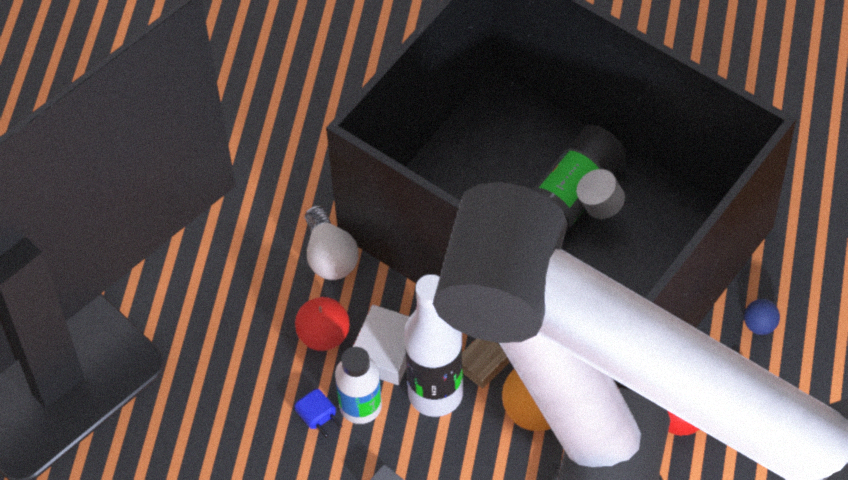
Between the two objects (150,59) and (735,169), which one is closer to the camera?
(150,59)

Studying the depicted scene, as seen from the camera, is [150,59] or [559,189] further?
[559,189]

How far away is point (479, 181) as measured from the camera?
257.1 cm

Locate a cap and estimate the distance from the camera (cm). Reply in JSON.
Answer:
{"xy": [600, 194], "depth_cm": 246.4}

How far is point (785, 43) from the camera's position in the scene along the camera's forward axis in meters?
2.665

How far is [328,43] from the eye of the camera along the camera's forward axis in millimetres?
2682

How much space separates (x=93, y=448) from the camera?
2408mm

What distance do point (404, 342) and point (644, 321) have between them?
1.760 ft

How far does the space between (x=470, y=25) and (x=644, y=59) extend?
0.711 ft

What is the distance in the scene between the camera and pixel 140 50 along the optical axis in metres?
2.159

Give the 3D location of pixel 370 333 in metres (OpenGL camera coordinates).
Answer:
(-0.059, -0.103, -2.439)

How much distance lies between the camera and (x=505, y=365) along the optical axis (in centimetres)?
244.5

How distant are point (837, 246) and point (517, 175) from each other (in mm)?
376

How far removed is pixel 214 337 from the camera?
8.123 feet

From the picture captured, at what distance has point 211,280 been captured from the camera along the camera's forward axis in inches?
98.99

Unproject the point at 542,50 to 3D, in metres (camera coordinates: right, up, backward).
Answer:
(0.137, 0.219, -2.549)

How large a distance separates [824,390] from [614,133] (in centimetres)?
39.6

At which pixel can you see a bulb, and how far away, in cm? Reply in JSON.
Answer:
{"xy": [329, 246], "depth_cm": 246.7}

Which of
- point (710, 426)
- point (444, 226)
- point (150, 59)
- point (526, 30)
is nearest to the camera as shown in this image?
point (710, 426)
